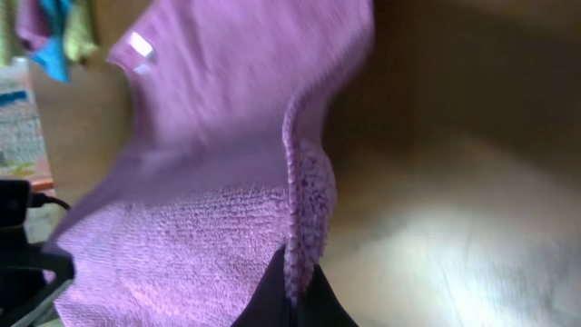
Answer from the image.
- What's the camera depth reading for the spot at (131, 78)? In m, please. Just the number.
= 0.332
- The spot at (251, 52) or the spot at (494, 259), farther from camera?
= spot at (251, 52)
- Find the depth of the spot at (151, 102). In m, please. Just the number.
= 0.300
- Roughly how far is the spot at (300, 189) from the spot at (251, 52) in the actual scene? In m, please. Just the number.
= 0.139
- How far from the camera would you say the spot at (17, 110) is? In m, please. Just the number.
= 1.015
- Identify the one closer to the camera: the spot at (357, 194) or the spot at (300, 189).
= spot at (300, 189)
